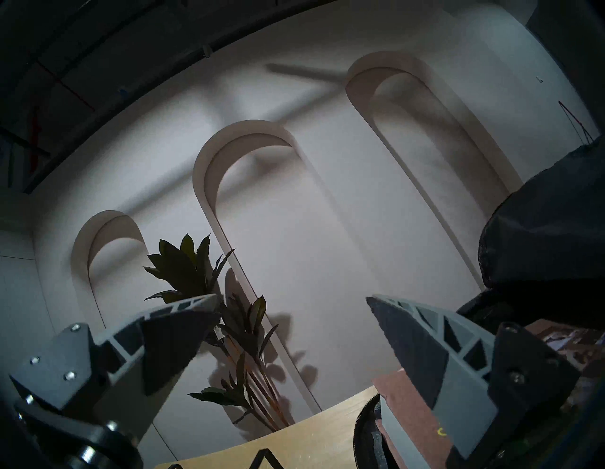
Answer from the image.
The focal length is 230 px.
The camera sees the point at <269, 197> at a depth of 1.71m.
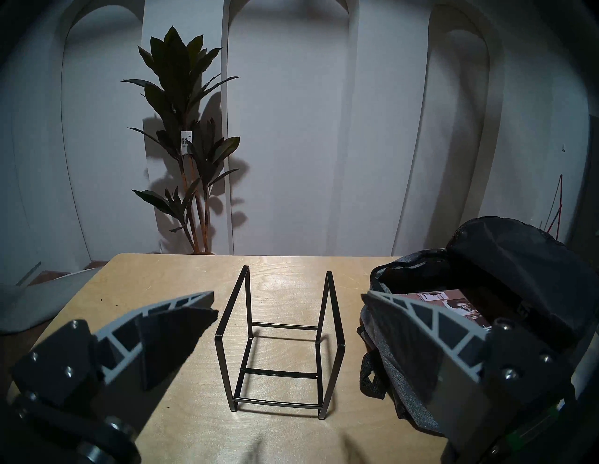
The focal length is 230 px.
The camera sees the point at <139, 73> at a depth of 1.25m.
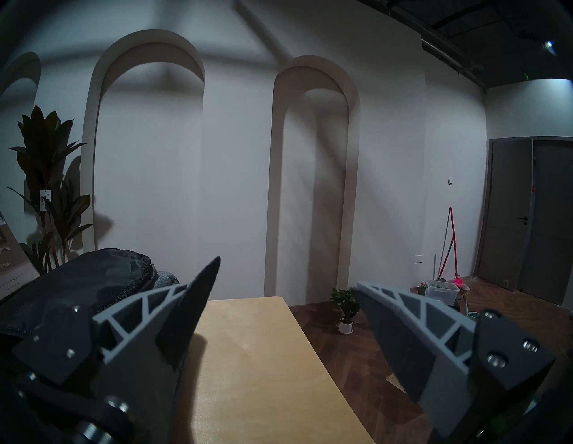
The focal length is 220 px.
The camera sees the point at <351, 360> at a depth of 1.34m.
